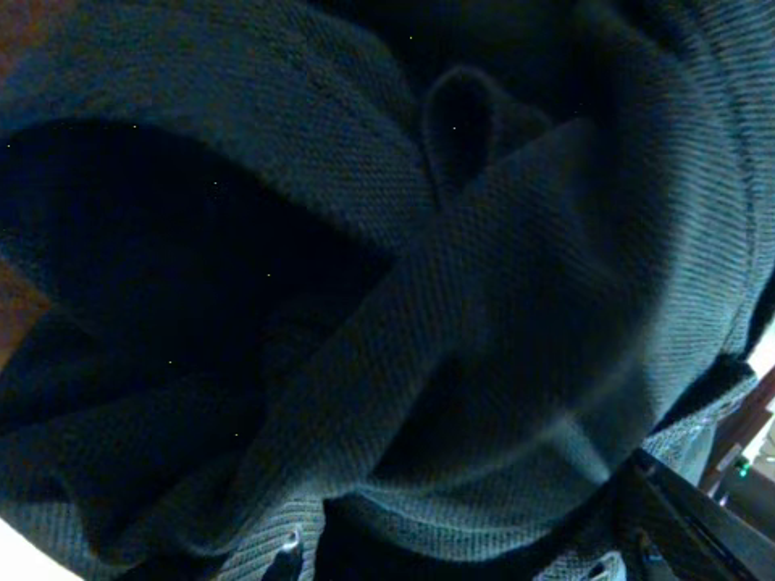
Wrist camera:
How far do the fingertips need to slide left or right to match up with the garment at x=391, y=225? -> Left by 1.1 cm
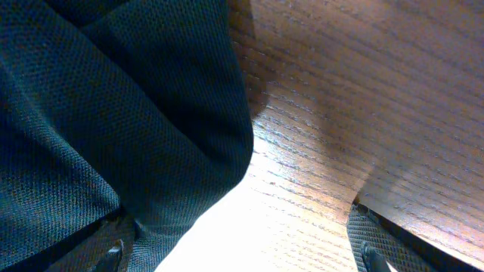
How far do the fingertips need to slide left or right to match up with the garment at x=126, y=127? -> Left by 3.3 cm
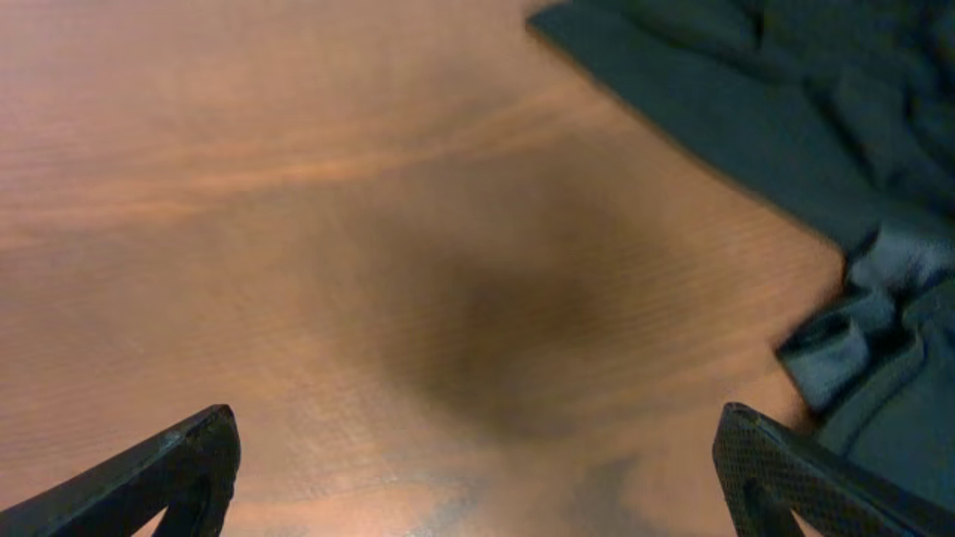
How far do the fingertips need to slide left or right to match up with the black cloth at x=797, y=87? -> Right by 19.8 cm
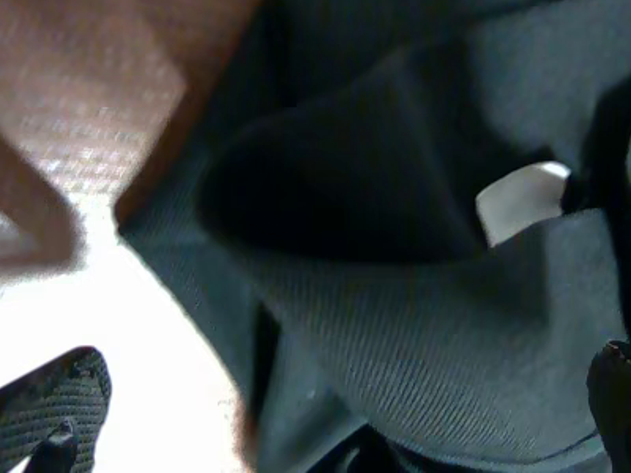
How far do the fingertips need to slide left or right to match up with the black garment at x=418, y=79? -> Right by 1.8 cm
